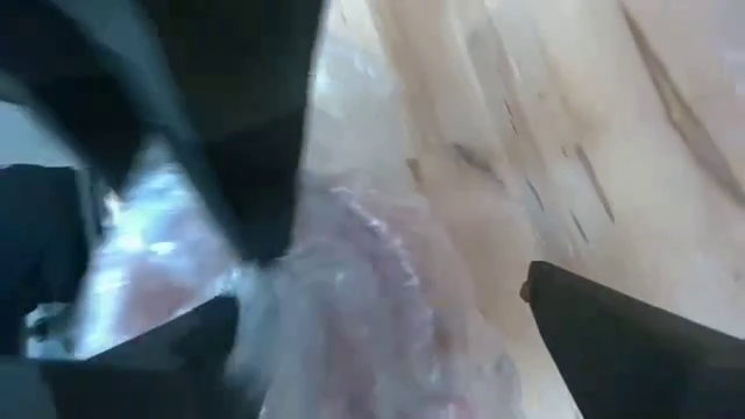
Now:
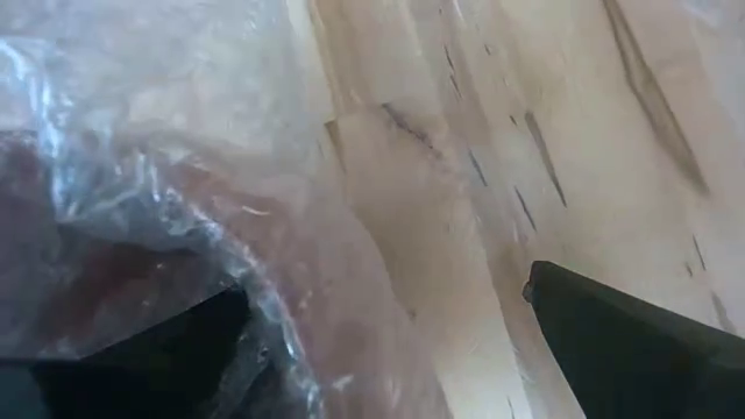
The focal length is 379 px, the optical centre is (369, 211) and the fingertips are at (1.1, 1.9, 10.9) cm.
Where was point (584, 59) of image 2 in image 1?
[626, 101]
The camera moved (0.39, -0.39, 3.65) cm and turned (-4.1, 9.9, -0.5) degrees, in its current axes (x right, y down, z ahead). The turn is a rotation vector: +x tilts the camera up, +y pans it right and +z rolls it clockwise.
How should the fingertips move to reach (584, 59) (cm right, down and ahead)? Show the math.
In image 1: (626, 101)
Lens distortion: small
With the camera's turn undone = (626, 101) rotated by (4.1, -9.9, 0.5) degrees = (545, 85)
Parallax in x = 545 - 584 = -39 px
Pixels from centre = 545 - 369 = 176 px
Depth = (focal length * move right - pixels from centre * move ahead) / parallax = (379 * 0.39 - 176 * 3.65) / (-39) = (147.81 - 642.4) / (-39) = -494.59 / (-39) = 12.7 cm
Right of the camera = (x - centre x) * depth / focal length = (584 - 369) * 12.7 / 379 = 7.2 cm
Down from the camera = (y - centre y) * depth / focal length = (59 - 211) * 12.7 / 379 = -5.1 cm
From the fingertips = (right, down, depth) - fingertips = (7.2, -5.1, 12.7) - (1.1, 1.9, 10.9) = (6.1, -7.0, 1.8) cm
Would closing now pinch that exact spot? no
